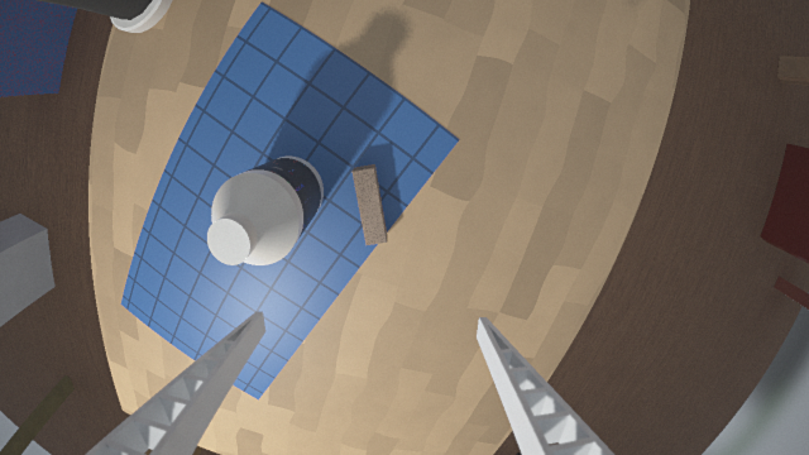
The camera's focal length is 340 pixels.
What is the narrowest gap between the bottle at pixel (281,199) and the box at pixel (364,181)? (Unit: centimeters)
roughly 3.3 cm
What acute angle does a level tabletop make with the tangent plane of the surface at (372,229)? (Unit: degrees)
roughly 0°
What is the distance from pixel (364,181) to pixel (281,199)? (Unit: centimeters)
roughly 9.8 cm
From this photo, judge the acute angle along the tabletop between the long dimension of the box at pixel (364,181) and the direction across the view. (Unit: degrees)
roughly 82°
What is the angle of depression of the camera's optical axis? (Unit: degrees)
roughly 72°
